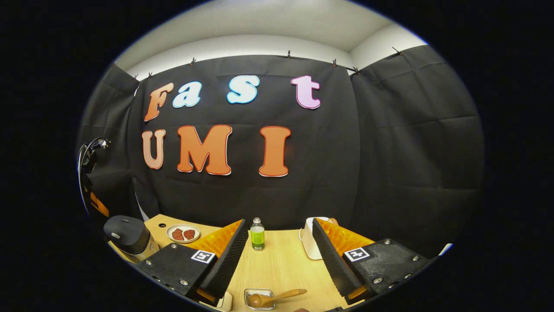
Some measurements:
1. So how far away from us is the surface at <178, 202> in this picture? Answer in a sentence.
Its depth is about 72 centimetres.
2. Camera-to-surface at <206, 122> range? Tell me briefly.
Maybe 74 centimetres.
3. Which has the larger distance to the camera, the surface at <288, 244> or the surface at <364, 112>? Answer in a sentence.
The surface at <364, 112>, it's more distant.
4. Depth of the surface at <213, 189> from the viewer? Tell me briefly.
Depth: 75 centimetres.
